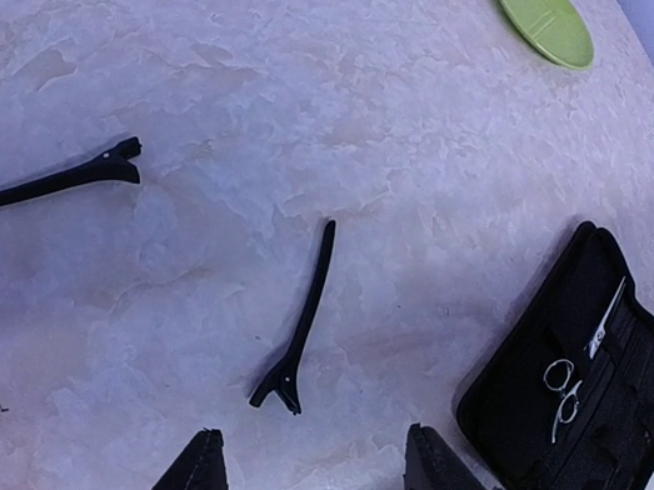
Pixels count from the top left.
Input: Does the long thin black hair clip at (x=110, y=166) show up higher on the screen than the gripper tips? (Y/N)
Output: Y.
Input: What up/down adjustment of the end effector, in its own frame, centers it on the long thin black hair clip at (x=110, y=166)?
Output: It's 2.1 cm up.
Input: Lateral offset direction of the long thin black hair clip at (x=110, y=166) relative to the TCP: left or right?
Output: Left, judging by the image.
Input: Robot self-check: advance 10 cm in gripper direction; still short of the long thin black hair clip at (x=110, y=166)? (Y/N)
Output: Y
